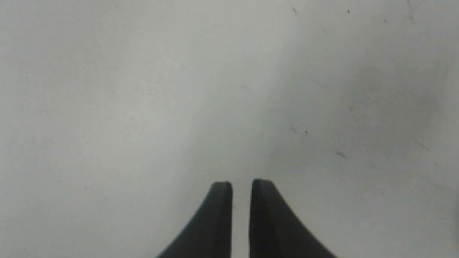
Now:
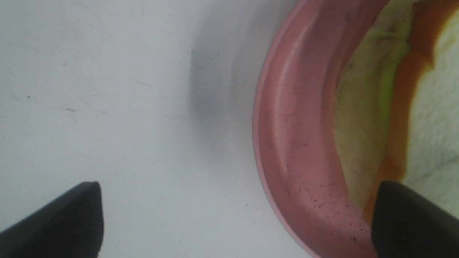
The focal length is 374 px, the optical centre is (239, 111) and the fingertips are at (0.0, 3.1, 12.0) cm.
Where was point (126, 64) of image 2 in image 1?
[410, 123]
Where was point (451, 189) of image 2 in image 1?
out of view
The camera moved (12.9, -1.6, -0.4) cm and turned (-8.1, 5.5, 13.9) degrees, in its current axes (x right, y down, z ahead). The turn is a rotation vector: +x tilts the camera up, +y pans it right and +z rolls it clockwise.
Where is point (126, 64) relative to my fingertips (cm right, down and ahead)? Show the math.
In image 1: (410, 123)
Lens distortion: small
With the camera's turn undone = (410, 123) rotated by (8.1, -5.5, -13.9) degrees = (362, 35)
Shift in x = 362 − 126 = 236 px
Pixels from centre = 362 − 239 = 123 px
Depth = (focal length × move right − pixels from centre × move ahead) / shift = (374 × 12.9 − 123 × (-0.4)) / 236 = (4824.6 − (-49.2)) / 236 = 4873.8 / 236 = 20.7 cm
Right of the camera = (x − centre x) × depth / focal length = (126 − 239) × 20.7 / 374 = -6.3 cm
Down from the camera = (y − centre y) × depth / focal length = (64 − 111) × 20.7 / 374 = -2.6 cm
From the fingertips = (right, down, depth) − fingertips = (-6.3, -2.6, 20.7) − (0.0, 3.1, 12.0) = (-6.3, -5.7, 8.7) cm
Between the fingers? no
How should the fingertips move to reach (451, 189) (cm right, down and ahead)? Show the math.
In image 1: out of view, so can't triangulate
Estimated depth ≈ 19.0 cm
Right of the camera = (x − centre x) × depth / focal length = (451 − 239) × 19.0 / 374 = 10.8 cm
Down from the camera = (y − centre y) × depth / focal length = (189 − 111) × 19.0 / 374 = 4.0 cm
From the fingertips = (right, down, depth) − fingertips = (10.8, 4.0, 19.0) − (0.0, 3.1, 12.0) = (10.8, 0.9, 7.0) cm
Between the fingers? no
